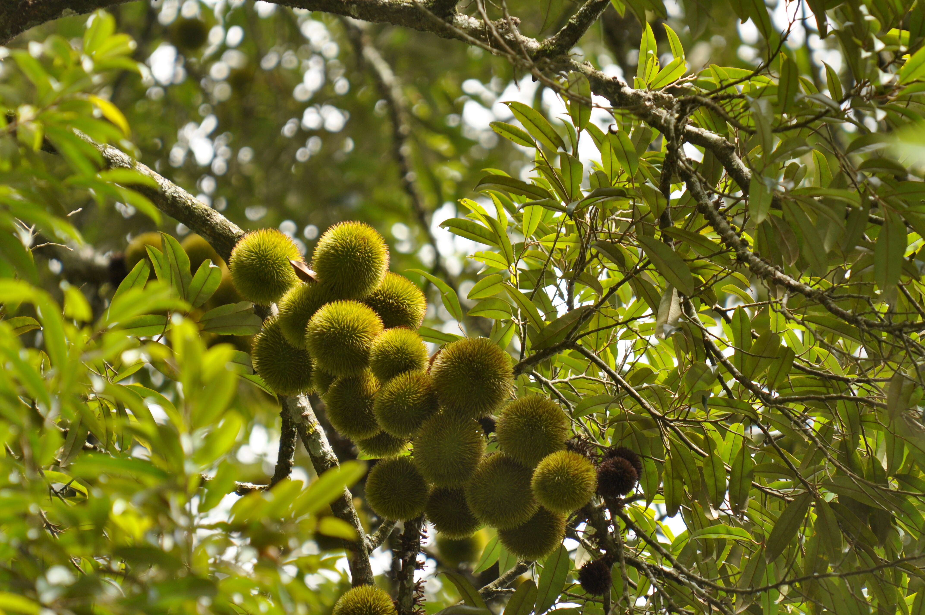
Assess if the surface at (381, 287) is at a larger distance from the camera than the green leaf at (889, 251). yes
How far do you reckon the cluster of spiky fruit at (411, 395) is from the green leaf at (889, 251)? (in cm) roughly 58.1 centimetres
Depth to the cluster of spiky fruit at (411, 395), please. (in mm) roughly 1139 millimetres
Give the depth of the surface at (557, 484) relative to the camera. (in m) roughly 1.075 metres
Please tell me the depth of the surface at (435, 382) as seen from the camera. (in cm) roughly 116.4 centimetres
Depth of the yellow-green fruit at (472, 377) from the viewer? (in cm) roughly 113.8 centimetres
